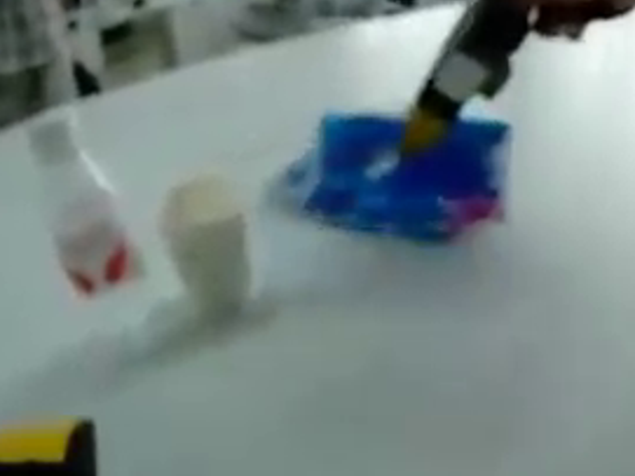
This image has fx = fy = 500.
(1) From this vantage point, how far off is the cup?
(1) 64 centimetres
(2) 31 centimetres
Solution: (2) 31 centimetres
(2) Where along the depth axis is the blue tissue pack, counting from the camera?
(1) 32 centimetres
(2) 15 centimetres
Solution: (1) 32 centimetres
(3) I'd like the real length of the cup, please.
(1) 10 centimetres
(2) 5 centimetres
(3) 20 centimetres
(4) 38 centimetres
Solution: (1) 10 centimetres
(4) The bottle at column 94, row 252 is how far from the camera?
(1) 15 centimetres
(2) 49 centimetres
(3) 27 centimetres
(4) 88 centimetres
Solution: (3) 27 centimetres
